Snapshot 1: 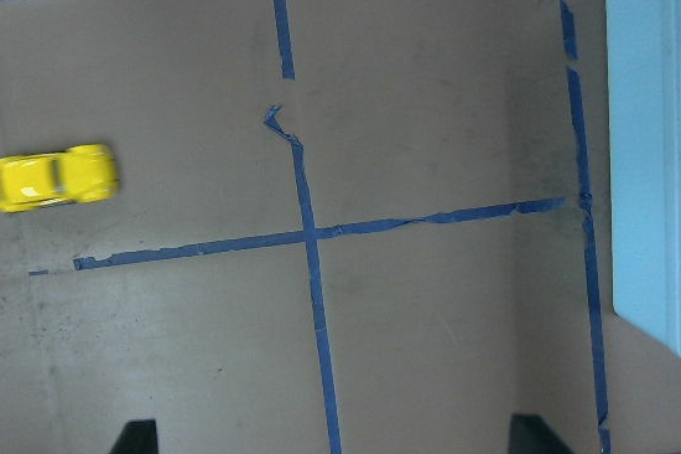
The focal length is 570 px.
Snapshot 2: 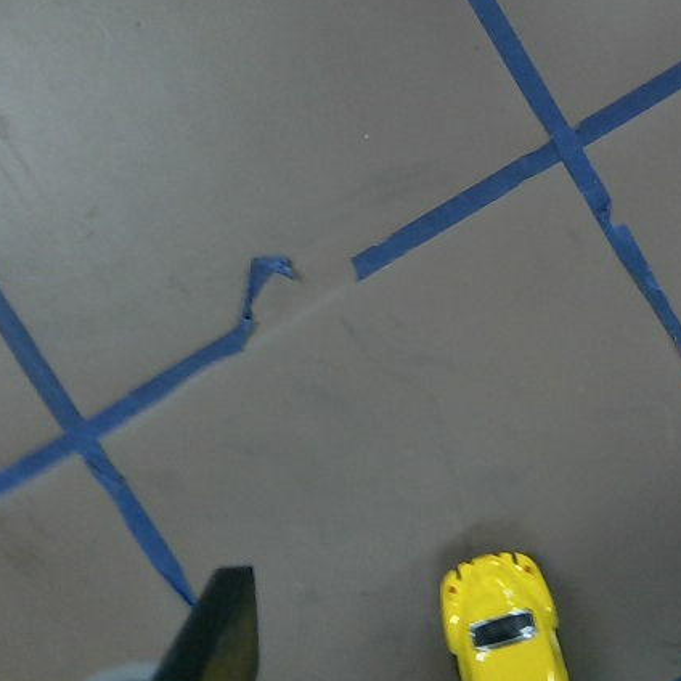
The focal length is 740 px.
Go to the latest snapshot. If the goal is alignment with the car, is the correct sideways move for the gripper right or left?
Right
